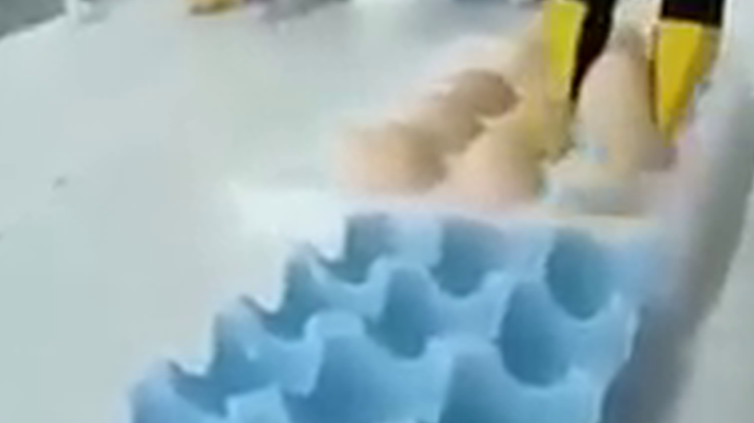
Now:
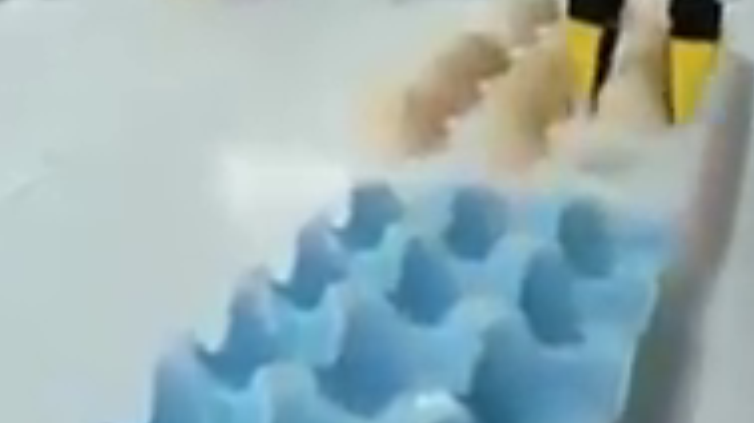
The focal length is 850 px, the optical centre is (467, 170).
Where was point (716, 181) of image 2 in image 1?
[713, 224]
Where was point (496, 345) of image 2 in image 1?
[469, 380]
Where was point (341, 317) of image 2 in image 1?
[320, 347]
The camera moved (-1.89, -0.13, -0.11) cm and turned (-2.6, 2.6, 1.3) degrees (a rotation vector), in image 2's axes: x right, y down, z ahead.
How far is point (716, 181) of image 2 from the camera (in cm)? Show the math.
In image 1: (713, 224)
Lens distortion: too large to triangulate
Estimated depth ≈ 42.0 cm
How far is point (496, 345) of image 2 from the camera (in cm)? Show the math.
In image 1: (469, 380)
Lens distortion: small
With the camera's turn undone = (469, 380) rotated by (2.6, -2.6, -1.3) degrees = (435, 340)
Shift in x = 435 - 496 = -61 px
Pixels from centre = 435 - 467 = -32 px
Depth = (focal length × move right - pixels from centre × move ahead) / shift = (850 × (-1.89) - (-32) × (-0.11)) / (-61) = (-1606.5 - 3.52) / (-61) = -1610.02 / (-61) = 26.4 cm
